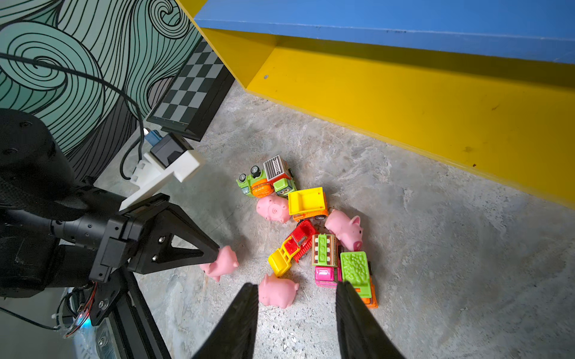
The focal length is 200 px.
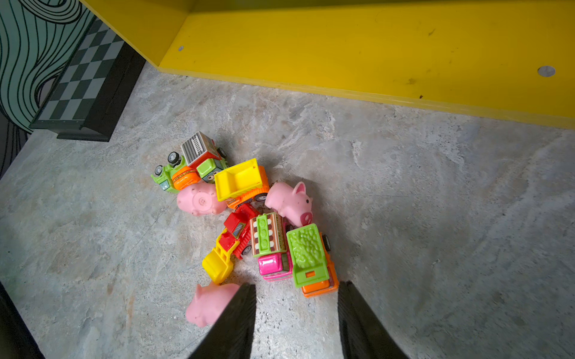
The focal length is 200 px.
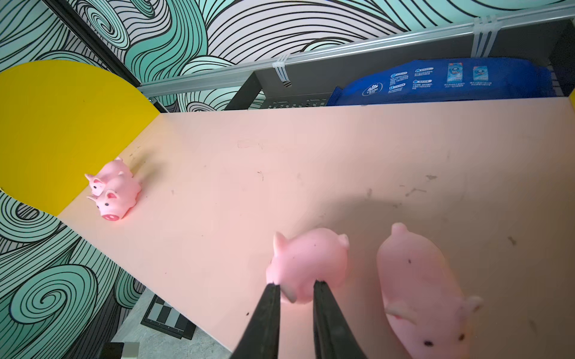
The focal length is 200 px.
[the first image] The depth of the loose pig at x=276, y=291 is 21.5 cm.
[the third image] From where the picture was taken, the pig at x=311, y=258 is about 9.7 cm away.
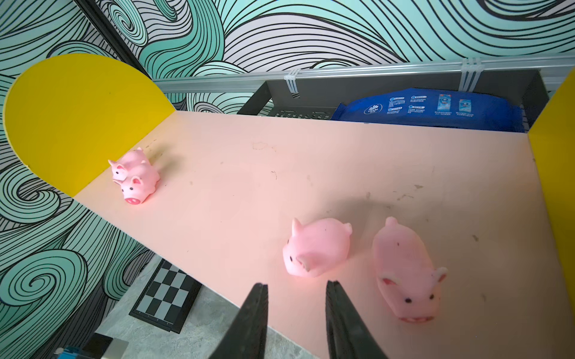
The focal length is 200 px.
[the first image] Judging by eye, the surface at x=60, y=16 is 42.0 cm from the camera.
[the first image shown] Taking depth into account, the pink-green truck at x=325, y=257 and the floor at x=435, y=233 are 11.1 cm apart.
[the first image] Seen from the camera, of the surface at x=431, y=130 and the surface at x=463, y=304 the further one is the surface at x=431, y=130.
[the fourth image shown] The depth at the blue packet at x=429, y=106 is 26.4 cm.
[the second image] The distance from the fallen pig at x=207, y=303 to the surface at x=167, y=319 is 7.5 cm.
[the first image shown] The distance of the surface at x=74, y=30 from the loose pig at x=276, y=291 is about 65.8 cm.
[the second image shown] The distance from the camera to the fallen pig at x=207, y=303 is 16.0 cm.
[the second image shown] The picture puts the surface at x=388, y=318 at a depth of 14.5 cm.
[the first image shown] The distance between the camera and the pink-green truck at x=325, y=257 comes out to 20.3 cm.
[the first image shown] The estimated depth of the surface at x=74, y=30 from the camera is 44.0 cm.
